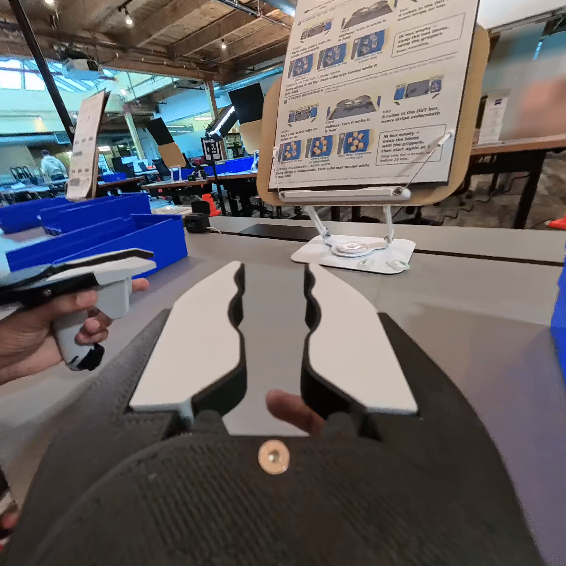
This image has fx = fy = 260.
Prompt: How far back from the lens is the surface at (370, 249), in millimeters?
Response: 529

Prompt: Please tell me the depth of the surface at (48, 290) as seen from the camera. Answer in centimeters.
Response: 22.1

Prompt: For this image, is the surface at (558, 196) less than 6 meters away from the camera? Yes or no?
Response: yes

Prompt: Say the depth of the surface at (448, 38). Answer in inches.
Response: 13.4

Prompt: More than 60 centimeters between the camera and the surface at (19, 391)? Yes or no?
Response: no

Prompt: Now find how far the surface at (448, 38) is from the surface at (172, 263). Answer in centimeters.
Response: 62.0

